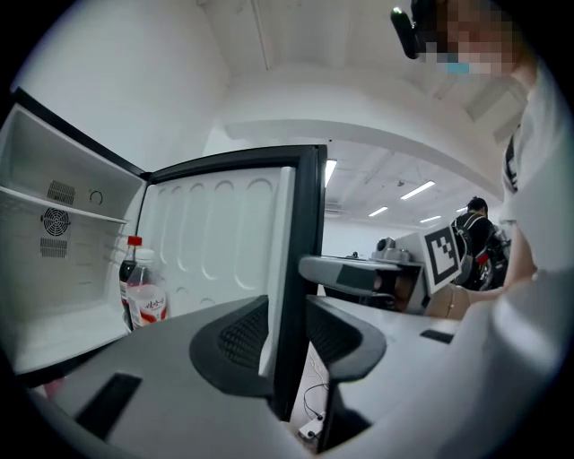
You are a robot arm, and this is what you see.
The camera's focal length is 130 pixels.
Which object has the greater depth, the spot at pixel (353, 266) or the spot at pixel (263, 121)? The spot at pixel (263, 121)
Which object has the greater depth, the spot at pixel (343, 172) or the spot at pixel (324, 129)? The spot at pixel (343, 172)
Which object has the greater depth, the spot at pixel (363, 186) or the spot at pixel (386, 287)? The spot at pixel (363, 186)
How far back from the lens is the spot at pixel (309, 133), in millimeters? ~1120mm
